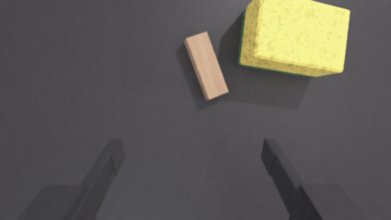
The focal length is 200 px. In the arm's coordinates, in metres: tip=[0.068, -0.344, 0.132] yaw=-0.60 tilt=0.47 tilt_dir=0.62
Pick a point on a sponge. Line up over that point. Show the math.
Sponge: pixel (294, 37)
Where the gripper would land: (180, 132)
Gap right in the image ~ 0.094 m
Gap up in the image ~ 0.085 m
Image right, in the arm's axes = (cos(yaw), sin(yaw)) = (cos(-0.60), sin(-0.60)) = (0.825, -0.565)
Image up, in the arm's axes = (-sin(yaw), cos(yaw)) = (0.565, 0.825)
Move = gap right * image right + gap up * image up = 0.094 * (0.825, -0.565) + 0.085 * (0.565, 0.825) = (0.126, 0.017) m
Goal = tip + move = (0.068, -0.344) + (0.126, 0.017) = (0.194, -0.327) m
Distance to move = sqrt(0.126**2 + 0.017**2) = 0.127 m
Already lined up (within 0.02 m)? 0.127 >= 0.02, so no
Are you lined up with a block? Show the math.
Block: pixel (206, 65)
Where the gripper would land: (180, 132)
Gap right in the image ~ 0.023 m
Gap up in the image ~ 0.064 m
Image right, in the arm's axes = (cos(yaw), sin(yaw)) = (cos(-0.60), sin(-0.60)) = (0.825, -0.565)
Image up, in the arm's axes = (-sin(yaw), cos(yaw)) = (0.565, 0.825)
Move = gap right * image right + gap up * image up = 0.023 * (0.825, -0.565) + 0.064 * (0.565, 0.825) = (0.055, 0.040) m
Goal = tip + move = (0.068, -0.344) + (0.055, 0.040) = (0.123, -0.304) m
Distance to move = sqrt(0.055**2 + 0.040**2) = 0.068 m
Lined up (within 0.02 m)? 0.068 >= 0.02, so no
